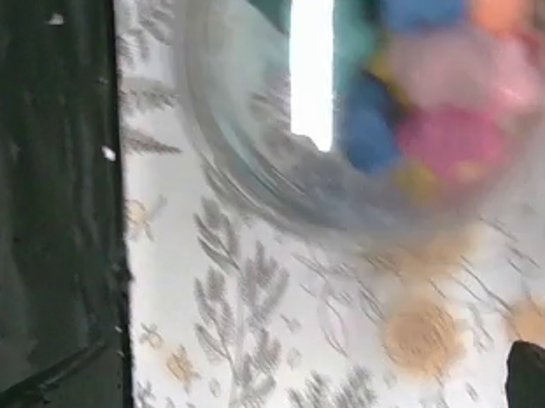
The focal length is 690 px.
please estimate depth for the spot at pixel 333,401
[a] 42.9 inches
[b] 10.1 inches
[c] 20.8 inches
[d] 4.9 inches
[b] 10.1 inches
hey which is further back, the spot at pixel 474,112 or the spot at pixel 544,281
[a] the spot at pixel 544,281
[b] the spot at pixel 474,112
[a] the spot at pixel 544,281
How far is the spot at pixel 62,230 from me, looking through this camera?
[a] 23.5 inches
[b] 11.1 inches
[b] 11.1 inches
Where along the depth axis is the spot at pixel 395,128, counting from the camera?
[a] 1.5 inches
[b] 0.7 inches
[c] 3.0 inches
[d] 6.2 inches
[d] 6.2 inches
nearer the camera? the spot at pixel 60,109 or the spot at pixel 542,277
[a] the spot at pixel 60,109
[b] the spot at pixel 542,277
[b] the spot at pixel 542,277
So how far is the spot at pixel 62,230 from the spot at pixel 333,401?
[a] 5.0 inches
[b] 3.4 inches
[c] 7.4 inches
[a] 5.0 inches
